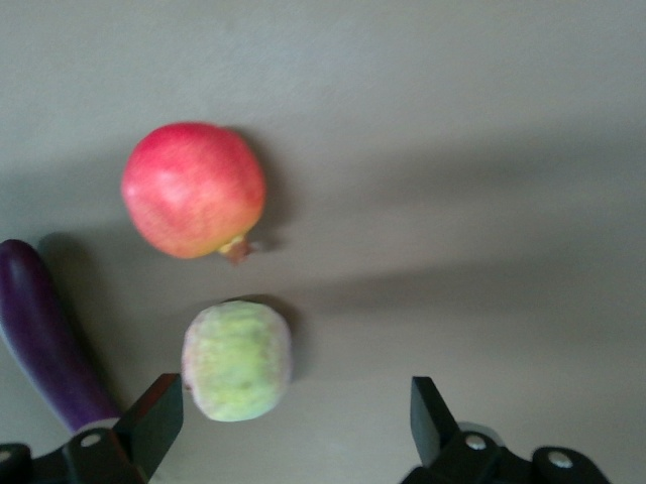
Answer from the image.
Q1. The peach located at 237,360 is how far from the surface at 253,298? No need to be exact.
A1. 6 cm

Q2. Tell which is farther away: the red fruit located at 194,190 or the peach located at 237,360.
A2. the peach

Q3. Tell me the distance from the viewpoint to the surface at 253,298. No need to be exact.
A3. 29 cm

